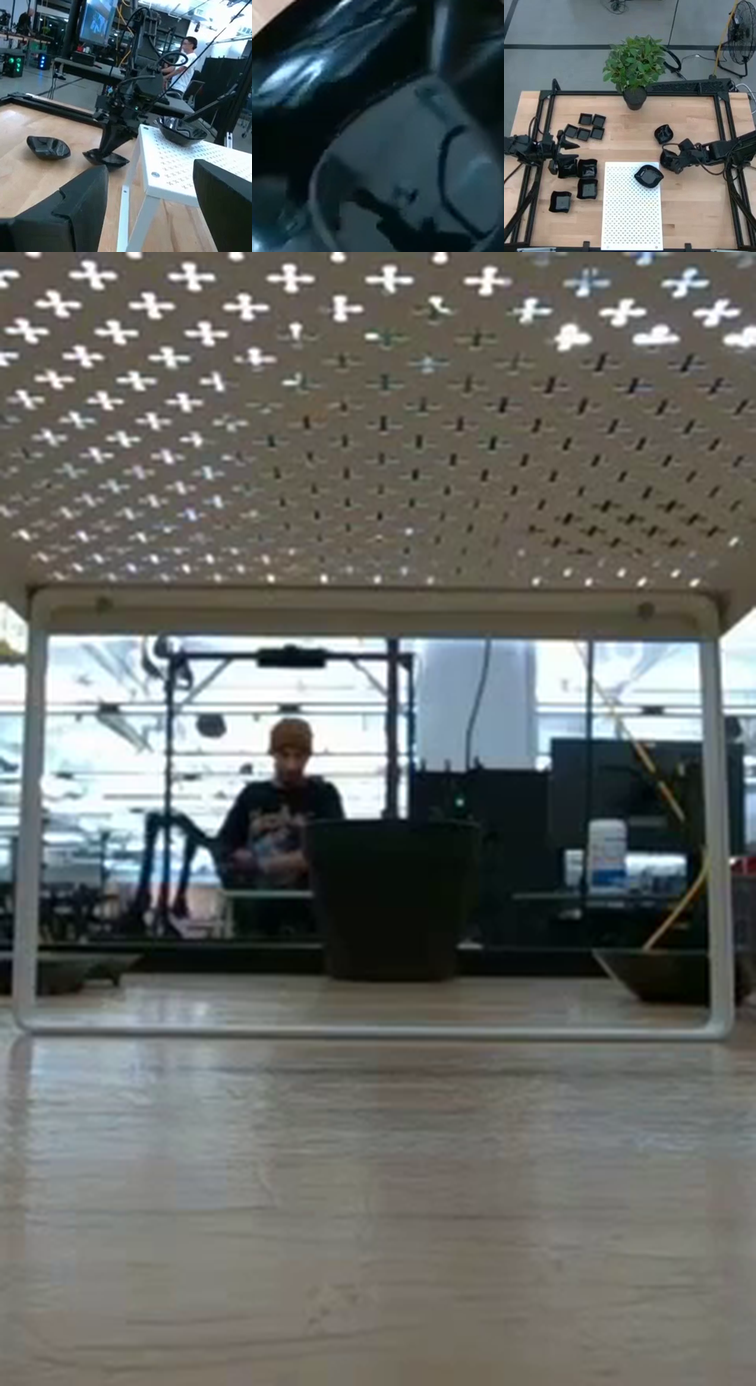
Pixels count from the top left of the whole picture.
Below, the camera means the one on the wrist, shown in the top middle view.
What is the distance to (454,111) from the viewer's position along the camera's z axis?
122mm

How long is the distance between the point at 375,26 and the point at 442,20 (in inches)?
0.61

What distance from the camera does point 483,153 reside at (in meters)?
0.118

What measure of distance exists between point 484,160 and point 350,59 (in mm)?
39

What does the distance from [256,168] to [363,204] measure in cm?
2.6

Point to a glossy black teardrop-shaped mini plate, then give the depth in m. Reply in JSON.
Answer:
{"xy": [384, 177], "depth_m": 0.124}

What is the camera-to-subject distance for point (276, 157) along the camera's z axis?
0.132 meters

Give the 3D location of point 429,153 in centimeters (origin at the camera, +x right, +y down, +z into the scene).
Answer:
(1.2, 0.6, 12.2)

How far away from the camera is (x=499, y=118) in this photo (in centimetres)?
11.8

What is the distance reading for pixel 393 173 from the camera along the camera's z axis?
0.406 ft

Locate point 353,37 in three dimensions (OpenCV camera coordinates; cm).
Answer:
(-0.5, -2.0, 13.1)

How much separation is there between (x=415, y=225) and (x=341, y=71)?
39 mm

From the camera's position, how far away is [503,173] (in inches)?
4.56

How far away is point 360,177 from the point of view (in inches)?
4.96

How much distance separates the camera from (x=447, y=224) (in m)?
0.118
